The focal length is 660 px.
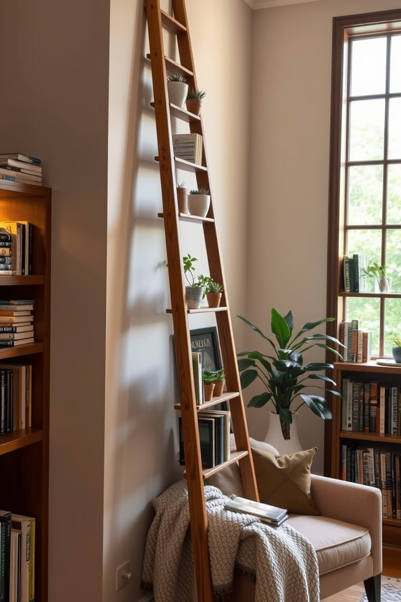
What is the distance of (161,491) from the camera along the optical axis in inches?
114

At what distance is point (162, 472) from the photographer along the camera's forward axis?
290 centimetres

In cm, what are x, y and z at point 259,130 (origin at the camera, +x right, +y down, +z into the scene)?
(37, -107, 413)

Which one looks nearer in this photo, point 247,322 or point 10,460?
point 10,460

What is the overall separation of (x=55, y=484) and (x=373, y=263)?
2.30 metres

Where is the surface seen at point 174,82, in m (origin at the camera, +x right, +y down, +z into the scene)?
(-0.11, -0.92, 2.76)

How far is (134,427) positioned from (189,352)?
417 millimetres

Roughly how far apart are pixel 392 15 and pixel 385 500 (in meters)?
2.75

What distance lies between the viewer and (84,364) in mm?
2503

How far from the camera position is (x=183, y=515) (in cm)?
259

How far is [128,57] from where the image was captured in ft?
8.46

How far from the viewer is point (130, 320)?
8.64ft

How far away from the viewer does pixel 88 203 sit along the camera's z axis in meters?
2.49

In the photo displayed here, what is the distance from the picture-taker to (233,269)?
12.9ft

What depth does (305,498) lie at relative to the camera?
9.65ft

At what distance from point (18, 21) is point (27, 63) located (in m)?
0.18

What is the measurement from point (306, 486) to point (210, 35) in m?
2.32

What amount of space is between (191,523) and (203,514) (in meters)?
0.07

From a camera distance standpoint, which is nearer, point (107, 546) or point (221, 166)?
point (107, 546)

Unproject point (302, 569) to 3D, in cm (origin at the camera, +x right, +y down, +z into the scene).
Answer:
(37, 99, 243)

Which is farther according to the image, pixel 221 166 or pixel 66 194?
pixel 221 166
